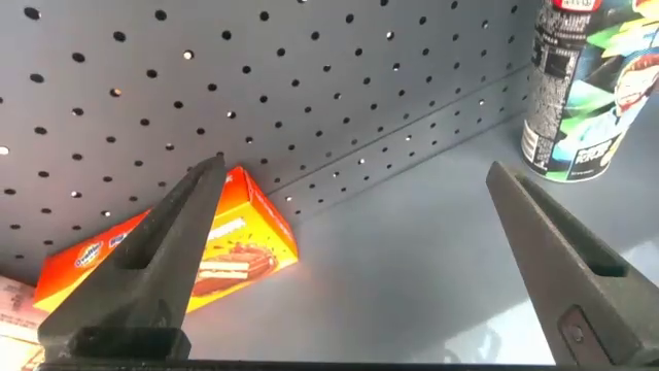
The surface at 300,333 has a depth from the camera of 27.5 centimetres.
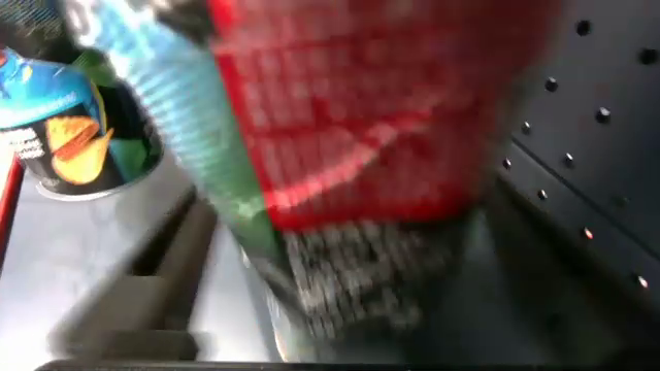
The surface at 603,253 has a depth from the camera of 15.5 centimetres.
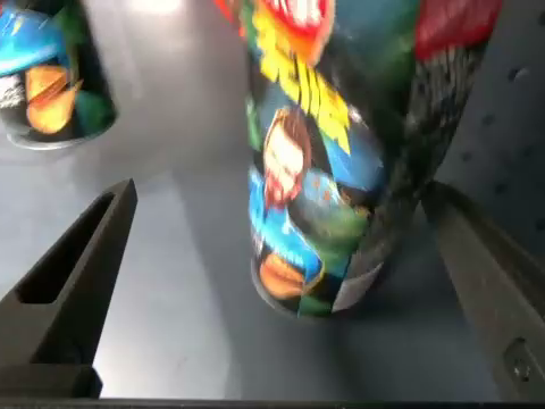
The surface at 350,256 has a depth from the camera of 13.2 centimetres.
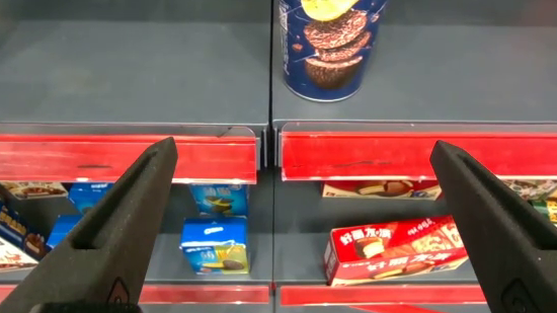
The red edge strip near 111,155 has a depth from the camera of 25.3 centimetres.
